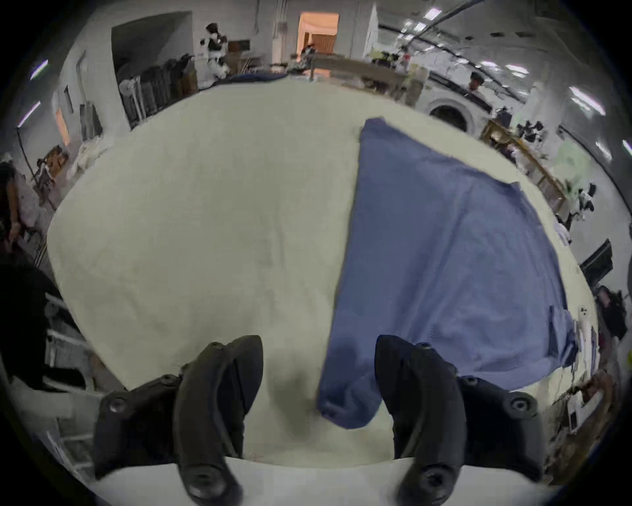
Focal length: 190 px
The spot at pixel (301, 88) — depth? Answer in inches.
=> Depth: 20.5 in.
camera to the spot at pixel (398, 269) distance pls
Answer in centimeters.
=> It's about 18.7 cm away.
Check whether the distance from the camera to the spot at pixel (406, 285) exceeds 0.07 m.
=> yes
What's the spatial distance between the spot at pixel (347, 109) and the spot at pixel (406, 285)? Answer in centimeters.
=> Straight line: 48.7 cm.
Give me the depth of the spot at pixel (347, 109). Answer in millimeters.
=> It's about 412 mm away.
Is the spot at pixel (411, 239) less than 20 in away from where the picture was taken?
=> yes
